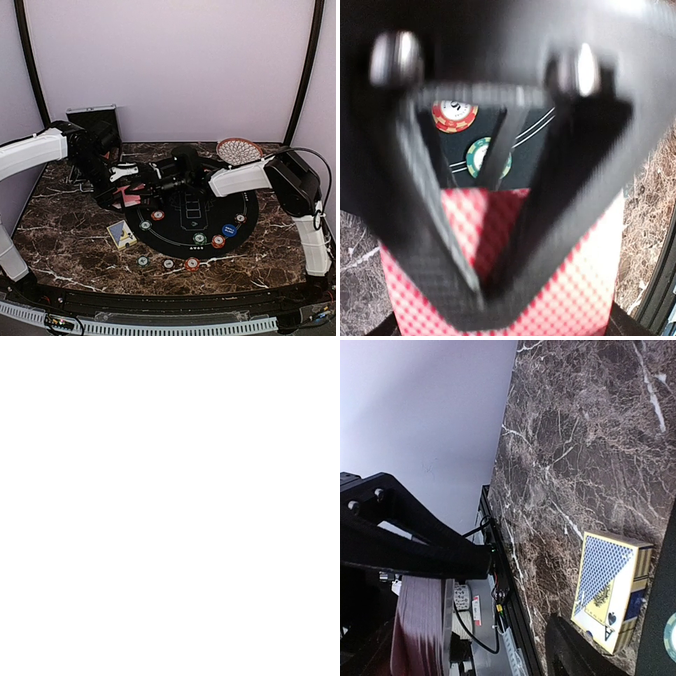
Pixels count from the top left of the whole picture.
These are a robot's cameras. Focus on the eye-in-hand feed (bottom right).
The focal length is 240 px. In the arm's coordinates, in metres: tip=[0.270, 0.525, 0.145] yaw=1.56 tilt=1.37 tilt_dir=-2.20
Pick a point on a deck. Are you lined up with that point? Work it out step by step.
Deck: pixel (421, 627)
Going straight down, the gripper lands at: (477, 629)
Offset right in the image ≈ 0.020 m (measured in the arm's xy plane; from this camera angle, the point appears left of the landing spot)
Offset up in the image ≈ 0.009 m
Image right, in the arm's axes = (cos(yaw), sin(yaw)) = (cos(1.56), sin(1.56)) = (0.011, 1.000)
Image up, in the arm's axes = (-sin(yaw), cos(yaw)) = (-1.000, 0.011)
Move = offset right × image right + offset up × image up = 0.020 × (0.011, 1.000) + 0.009 × (-1.000, 0.011) = (-0.009, 0.020) m
Target = tip + move = (0.270, 0.525) + (-0.009, 0.020) = (0.261, 0.545) m
Length of the move = √((-0.009)² + 0.020²) = 0.022 m
Lined up (within 0.02 m)? 0.022 ≥ 0.02, so no
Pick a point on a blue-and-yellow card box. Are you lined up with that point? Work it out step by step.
Blue-and-yellow card box: pixel (609, 587)
Going straight down, the gripper lands at: (477, 629)
Offset right in the image ≈ -0.041 m (measured in the arm's xy plane; from this camera angle, the point appears right of the landing spot)
Offset up in the image ≈ 0.001 m
Image right, in the arm's axes = (cos(yaw), sin(yaw)) = (cos(1.56), sin(1.56)) = (0.011, 1.000)
Image up, in the arm's axes = (-sin(yaw), cos(yaw)) = (-1.000, 0.011)
Move = offset right × image right + offset up × image up = -0.041 × (0.011, 1.000) + 0.001 × (-1.000, 0.011) = (-0.001, -0.041) m
Target = tip + move = (0.270, 0.525) + (-0.001, -0.041) = (0.269, 0.484) m
Length of the move = √((-0.001)² + (-0.041)²) = 0.041 m
Lined up (within 0.02 m)? 0.041 ≥ 0.02, so no
